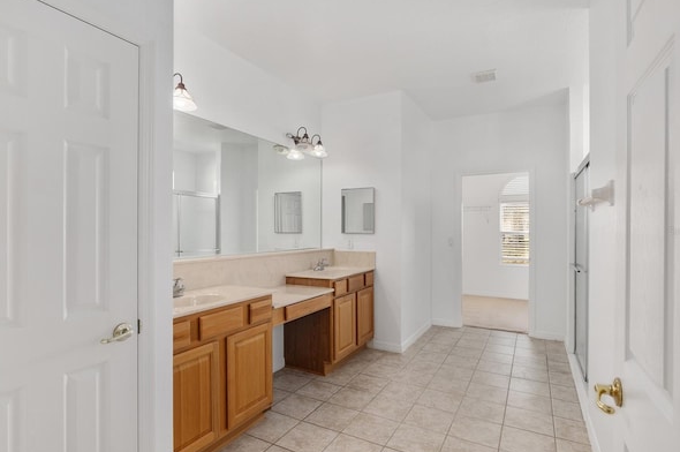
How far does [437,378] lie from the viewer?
10.3 ft

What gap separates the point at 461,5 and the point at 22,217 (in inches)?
102

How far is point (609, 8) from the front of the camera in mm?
1729

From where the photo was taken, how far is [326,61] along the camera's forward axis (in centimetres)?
316

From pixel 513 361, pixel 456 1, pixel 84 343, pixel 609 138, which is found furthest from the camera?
pixel 513 361

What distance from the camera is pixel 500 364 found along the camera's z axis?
346cm

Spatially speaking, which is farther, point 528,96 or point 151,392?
point 528,96

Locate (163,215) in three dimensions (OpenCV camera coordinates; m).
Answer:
(-0.76, -0.05, 1.55)

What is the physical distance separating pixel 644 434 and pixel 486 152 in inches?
173

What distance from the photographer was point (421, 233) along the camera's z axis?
450cm

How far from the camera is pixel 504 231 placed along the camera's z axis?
682 cm

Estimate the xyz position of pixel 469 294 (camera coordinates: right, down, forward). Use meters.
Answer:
(2.57, 1.36, 7.08)

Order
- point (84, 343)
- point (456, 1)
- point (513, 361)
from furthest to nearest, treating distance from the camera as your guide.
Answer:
1. point (513, 361)
2. point (456, 1)
3. point (84, 343)

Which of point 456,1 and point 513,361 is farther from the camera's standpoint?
point 513,361

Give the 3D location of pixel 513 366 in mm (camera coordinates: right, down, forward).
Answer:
(1677, 1354, 3440)

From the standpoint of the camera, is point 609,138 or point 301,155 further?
point 301,155

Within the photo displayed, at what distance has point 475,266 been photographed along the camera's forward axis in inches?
277

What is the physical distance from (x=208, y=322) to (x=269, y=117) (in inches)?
83.9

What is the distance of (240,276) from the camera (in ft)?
9.74

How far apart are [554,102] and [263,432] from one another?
445 cm

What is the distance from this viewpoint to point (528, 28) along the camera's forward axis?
8.59 ft

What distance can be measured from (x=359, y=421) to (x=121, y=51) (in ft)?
8.14

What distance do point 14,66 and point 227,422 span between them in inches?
77.7
